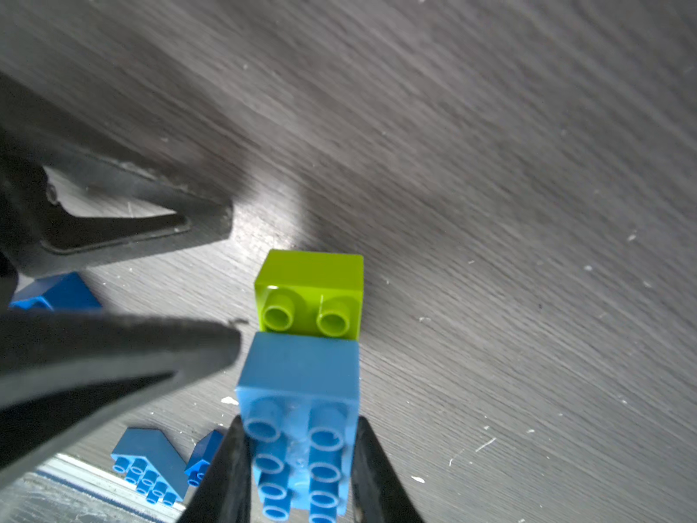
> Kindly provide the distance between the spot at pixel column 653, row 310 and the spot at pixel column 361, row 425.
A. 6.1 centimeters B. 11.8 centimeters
B
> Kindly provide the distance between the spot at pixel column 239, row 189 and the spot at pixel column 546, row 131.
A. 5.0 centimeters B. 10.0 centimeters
B
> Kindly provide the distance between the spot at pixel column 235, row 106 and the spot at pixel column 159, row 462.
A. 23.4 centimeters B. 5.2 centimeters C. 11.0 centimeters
A
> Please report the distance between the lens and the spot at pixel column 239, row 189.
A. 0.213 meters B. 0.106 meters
B
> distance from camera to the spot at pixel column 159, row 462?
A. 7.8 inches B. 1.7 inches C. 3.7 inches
A
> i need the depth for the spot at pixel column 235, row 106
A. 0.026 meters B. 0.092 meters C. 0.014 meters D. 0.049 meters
B
